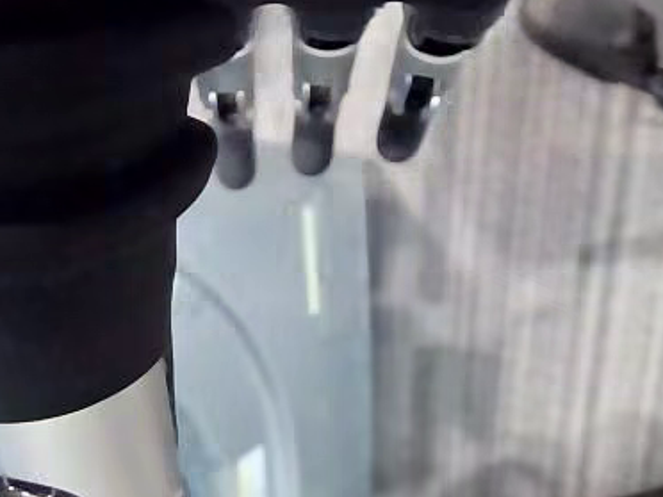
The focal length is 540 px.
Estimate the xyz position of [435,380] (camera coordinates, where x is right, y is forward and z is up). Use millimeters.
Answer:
(113, 593, -146)

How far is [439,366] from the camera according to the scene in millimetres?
588

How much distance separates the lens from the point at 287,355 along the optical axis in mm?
452

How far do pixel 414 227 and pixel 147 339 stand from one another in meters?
0.512

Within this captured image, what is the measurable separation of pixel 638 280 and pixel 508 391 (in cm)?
16.4

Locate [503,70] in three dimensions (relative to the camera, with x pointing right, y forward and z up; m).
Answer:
(0.161, 0.520, 0.167)

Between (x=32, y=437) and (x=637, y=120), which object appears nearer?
(x=32, y=437)

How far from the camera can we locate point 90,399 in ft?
0.262

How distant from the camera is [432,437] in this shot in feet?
1.979

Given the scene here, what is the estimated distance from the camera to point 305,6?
0.249 ft

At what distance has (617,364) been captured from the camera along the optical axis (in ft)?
1.667

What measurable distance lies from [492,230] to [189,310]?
0.320 meters

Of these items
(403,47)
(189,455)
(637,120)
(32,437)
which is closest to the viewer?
(32,437)

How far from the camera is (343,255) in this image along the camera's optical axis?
1.821 feet

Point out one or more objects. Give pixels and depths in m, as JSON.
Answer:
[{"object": "washer", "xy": [300, 350], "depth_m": 0.471}]

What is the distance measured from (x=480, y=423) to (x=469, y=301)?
13.2 centimetres

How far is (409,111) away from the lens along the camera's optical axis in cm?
16.0

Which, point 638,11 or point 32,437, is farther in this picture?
point 638,11
